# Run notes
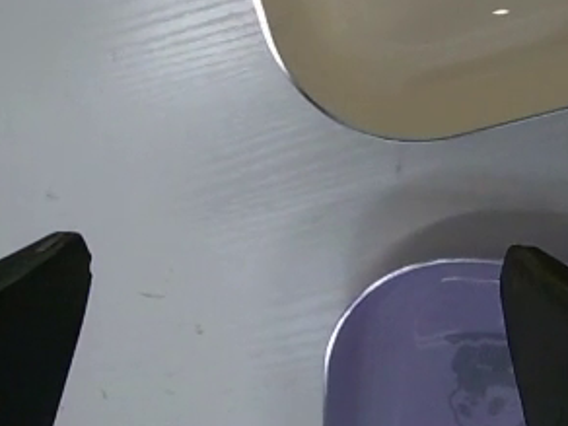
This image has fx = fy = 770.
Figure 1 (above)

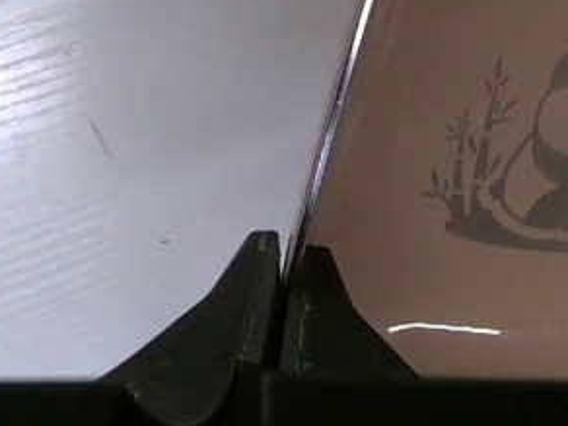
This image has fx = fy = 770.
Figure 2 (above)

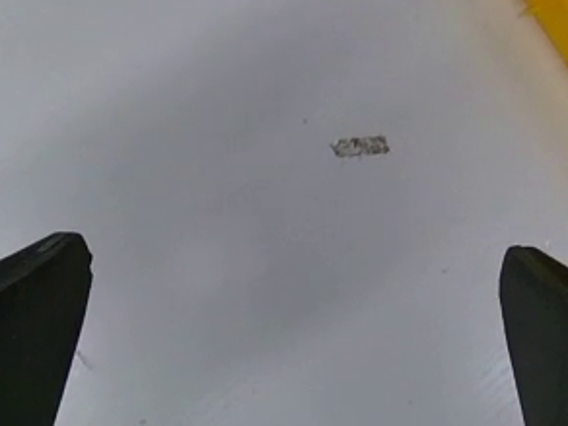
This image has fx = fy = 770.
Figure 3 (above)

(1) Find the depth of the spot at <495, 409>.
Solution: I'd say 41.7 centimeters.
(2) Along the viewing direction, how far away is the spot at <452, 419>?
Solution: Around 41.1 centimeters.
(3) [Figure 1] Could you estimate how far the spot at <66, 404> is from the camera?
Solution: I'd say 34.8 centimeters.
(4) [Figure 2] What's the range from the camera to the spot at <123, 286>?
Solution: That's 29.0 centimeters.
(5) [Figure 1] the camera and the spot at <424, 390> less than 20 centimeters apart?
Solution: no
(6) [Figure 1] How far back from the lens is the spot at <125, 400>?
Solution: 34.2 centimeters from the camera.
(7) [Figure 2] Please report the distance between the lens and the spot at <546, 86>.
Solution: Maybe 16.0 centimeters.
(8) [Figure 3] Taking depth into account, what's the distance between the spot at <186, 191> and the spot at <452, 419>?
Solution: It's about 18.6 centimeters.
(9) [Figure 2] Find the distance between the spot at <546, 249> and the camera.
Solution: 17.7 centimeters or so.
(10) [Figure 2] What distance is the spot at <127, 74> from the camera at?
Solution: Somewhere near 26.9 centimeters.
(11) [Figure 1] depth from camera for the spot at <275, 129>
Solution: Looks like 28.5 centimeters.
